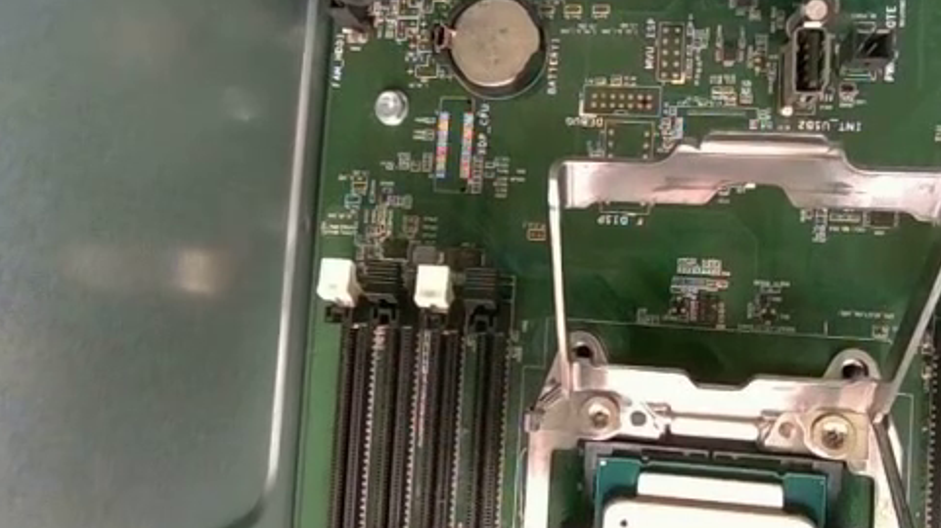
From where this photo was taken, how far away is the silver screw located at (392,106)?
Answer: 6.8 inches
